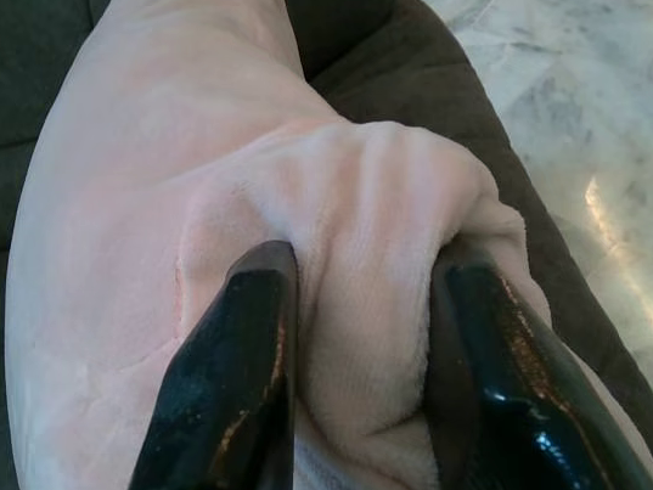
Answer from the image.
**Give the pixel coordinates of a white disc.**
not found

